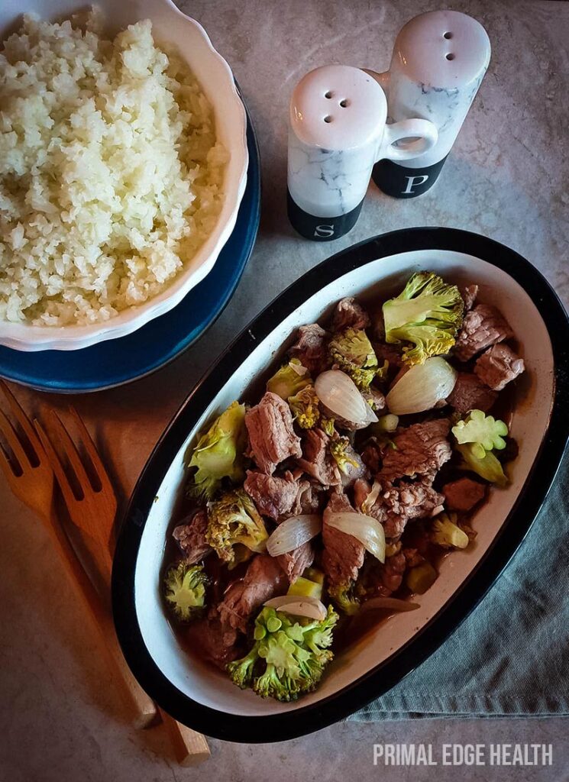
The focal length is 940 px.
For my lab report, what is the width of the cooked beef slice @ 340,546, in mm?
18 mm.
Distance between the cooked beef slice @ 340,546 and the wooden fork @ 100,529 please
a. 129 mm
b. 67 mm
a.
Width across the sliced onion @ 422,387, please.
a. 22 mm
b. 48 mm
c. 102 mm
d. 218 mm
a.
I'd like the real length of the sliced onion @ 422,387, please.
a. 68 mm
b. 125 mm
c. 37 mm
c.
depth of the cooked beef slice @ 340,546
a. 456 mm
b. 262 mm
a.
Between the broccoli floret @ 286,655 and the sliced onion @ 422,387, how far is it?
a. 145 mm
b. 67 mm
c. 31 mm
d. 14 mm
a.
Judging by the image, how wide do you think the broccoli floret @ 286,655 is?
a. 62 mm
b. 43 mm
b.
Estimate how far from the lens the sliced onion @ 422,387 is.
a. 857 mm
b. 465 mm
b.
